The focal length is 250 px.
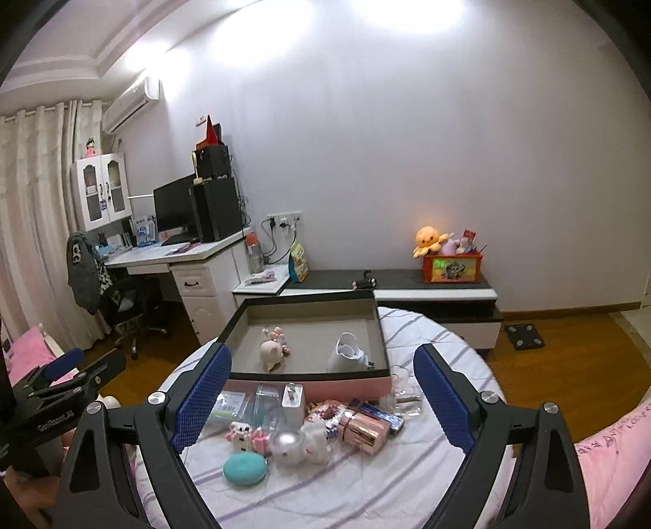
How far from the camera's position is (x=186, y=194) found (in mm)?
1497

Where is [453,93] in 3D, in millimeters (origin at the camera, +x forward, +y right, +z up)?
(979, 752, 1056)

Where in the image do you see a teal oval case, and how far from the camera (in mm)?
(245, 469), 207 mm

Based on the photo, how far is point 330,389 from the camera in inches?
12.04

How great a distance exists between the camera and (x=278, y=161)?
1.415m

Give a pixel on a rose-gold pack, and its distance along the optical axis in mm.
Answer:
(363, 430), 235 mm

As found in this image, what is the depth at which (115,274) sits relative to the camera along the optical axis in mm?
1550

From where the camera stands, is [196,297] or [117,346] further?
[117,346]

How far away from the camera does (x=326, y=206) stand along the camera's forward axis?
4.787 ft

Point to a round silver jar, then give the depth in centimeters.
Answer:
(287,444), 22.7 centimeters

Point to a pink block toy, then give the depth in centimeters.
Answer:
(249, 436), 24.3 centimeters

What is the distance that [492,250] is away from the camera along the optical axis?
50.15 inches

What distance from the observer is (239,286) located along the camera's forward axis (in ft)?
4.757

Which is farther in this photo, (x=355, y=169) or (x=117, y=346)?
(x=117, y=346)

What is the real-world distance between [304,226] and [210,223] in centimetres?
57.6

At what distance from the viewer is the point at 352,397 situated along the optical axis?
0.308m

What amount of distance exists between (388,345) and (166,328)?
1.948 meters

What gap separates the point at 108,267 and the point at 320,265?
1.731 metres

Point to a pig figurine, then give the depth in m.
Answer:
(271, 351), 0.383 m

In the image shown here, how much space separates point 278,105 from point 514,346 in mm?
2062

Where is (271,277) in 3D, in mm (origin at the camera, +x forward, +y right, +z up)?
(1449, -282, 11)

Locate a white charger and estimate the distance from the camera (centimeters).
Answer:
[347, 353], 35.9 centimeters

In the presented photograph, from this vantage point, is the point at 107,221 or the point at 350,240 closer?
the point at 350,240
